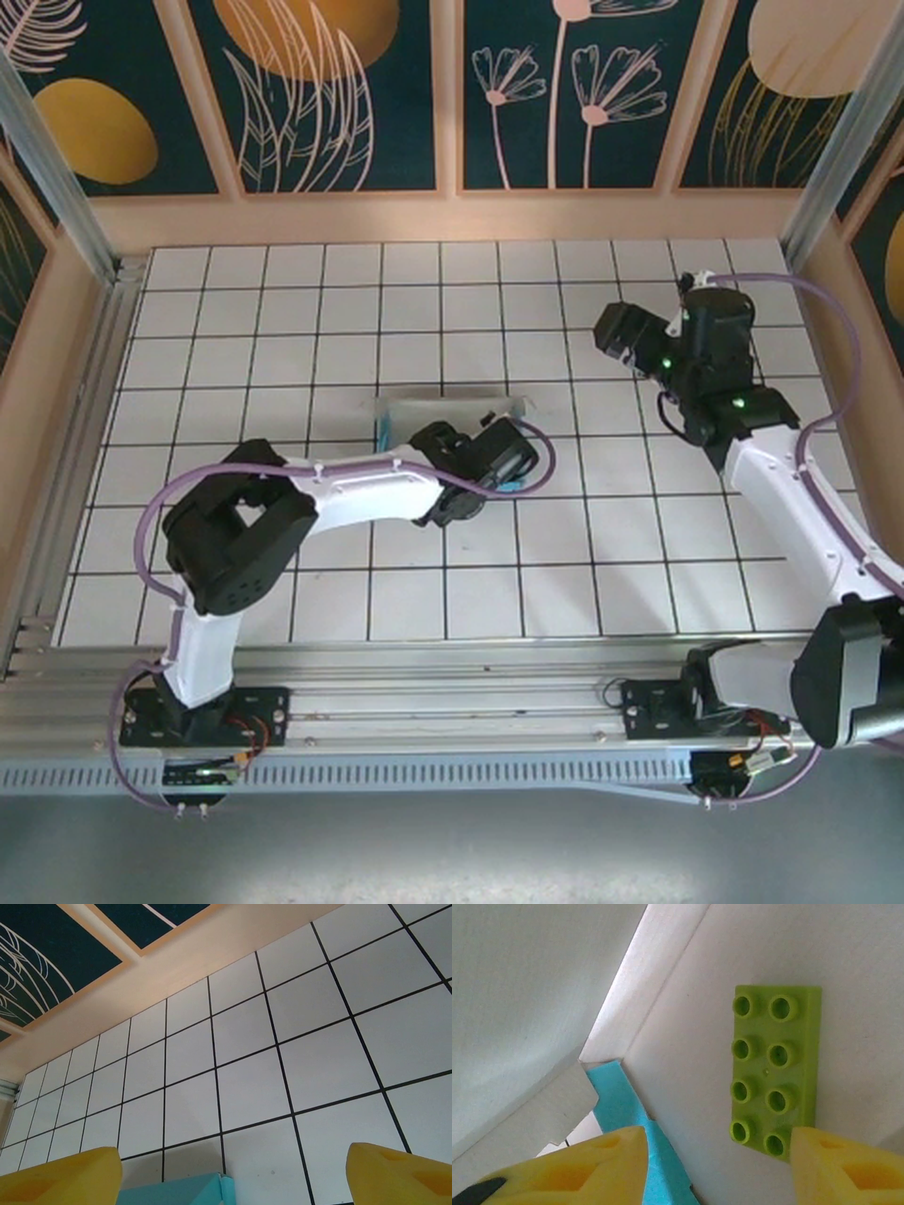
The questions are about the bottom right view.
Prompt: Does a 2.7 inches opening suffice to grasp the studded lime-green brick at pixel (775,1071) across its width?
Response: yes

Prompt: From the image, estimate how long the studded lime-green brick at pixel (775,1071) really is.
Response: 2.4 inches

Prompt: Checking: how far is the paper box at pixel (865,919) from the studded lime-green brick at pixel (775,1071)?
Response: 2.3 inches

